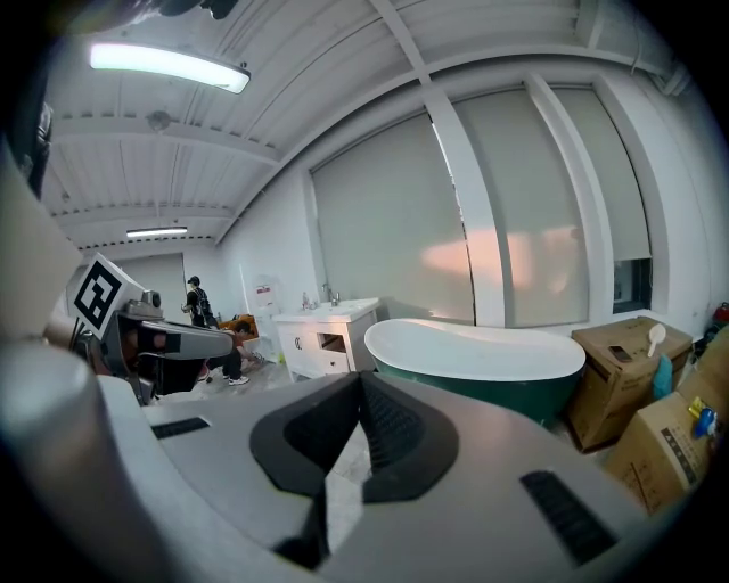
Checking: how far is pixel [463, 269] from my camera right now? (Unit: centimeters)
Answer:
129.1 centimeters
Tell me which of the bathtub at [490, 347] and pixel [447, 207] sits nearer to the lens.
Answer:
the bathtub at [490, 347]
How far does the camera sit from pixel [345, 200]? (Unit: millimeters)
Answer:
1784 millimeters
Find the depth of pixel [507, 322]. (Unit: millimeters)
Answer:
1130 millimeters
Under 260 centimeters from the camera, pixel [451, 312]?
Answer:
yes
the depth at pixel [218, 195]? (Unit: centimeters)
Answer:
221.9 centimeters
